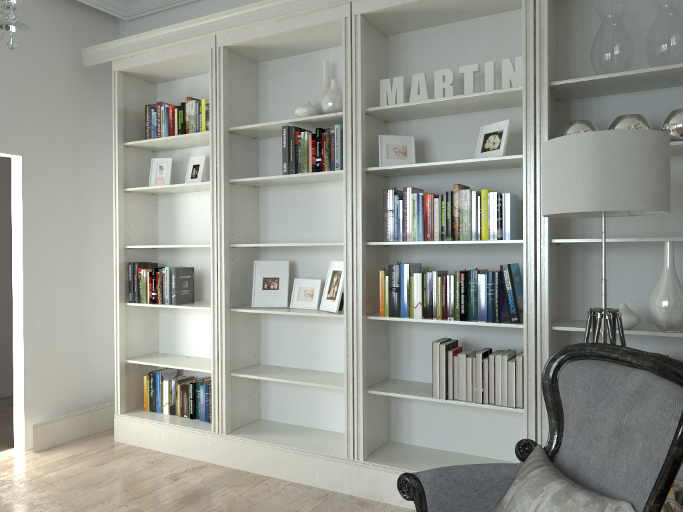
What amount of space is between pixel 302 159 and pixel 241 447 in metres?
1.80

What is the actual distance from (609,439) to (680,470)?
140 centimetres

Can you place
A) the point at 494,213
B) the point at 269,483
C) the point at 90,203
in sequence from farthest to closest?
the point at 90,203, the point at 269,483, the point at 494,213

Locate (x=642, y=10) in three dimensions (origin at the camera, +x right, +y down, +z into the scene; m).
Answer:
(1.46, -1.19, 2.86)

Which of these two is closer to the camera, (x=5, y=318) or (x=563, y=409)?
(x=563, y=409)

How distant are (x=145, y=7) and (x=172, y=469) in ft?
11.0

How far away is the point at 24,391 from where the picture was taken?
4018 millimetres

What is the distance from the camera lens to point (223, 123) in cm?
369

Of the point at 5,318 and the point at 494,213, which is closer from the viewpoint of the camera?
the point at 494,213

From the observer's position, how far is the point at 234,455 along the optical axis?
144 inches

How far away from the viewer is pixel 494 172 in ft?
10.6

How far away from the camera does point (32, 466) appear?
3.72m

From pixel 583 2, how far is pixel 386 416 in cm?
249

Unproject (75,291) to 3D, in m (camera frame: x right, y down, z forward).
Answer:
(-1.96, 0.26, 4.36)

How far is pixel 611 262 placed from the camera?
2.94 m

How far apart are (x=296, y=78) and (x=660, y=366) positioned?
2.89 m

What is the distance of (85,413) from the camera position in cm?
432

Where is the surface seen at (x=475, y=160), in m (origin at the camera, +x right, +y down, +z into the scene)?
(0.67, -0.48, 2.94)

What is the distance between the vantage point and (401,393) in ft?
10.5

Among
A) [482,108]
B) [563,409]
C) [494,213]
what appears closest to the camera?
[563,409]

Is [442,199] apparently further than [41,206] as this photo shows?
No

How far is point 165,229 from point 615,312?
331 centimetres

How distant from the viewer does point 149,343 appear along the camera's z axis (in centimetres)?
445
